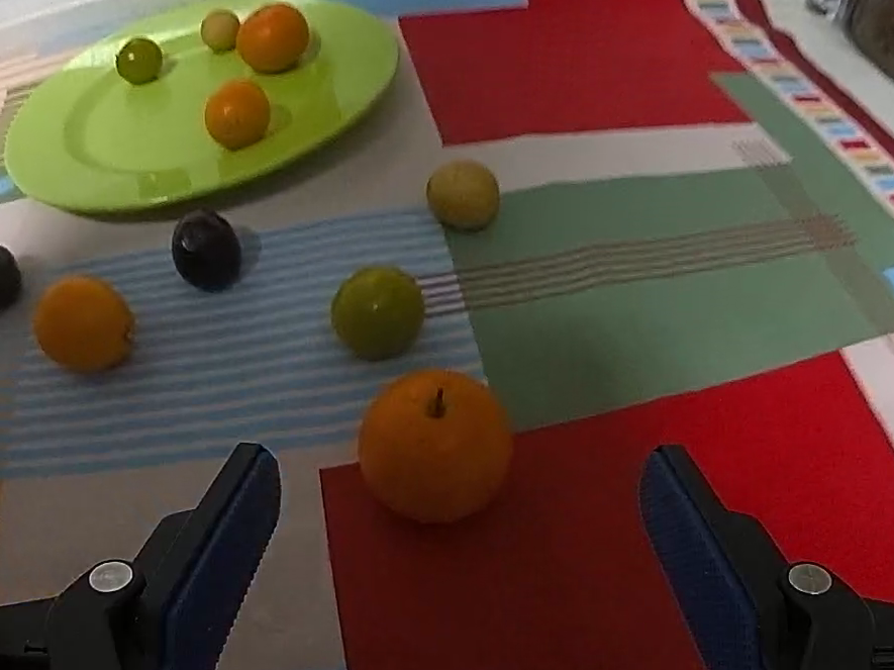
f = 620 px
- If the green plate at pixel (97,154) were pushed directly toward the centre of the photo, which way would it move in the image, right or left?
= right
- Switching sharp focus from the stemmed orange at pixel (435,446) to the tan fruit at pixel (463,194), should the focus distance move farther or nearer?
= farther
- Calling sorted(objects, key=lambda o: o.y) on pixel coordinates with y pointing down, which is last, the stemmed orange at pixel (435,446) or the green fruit at pixel (377,312)?
= the stemmed orange
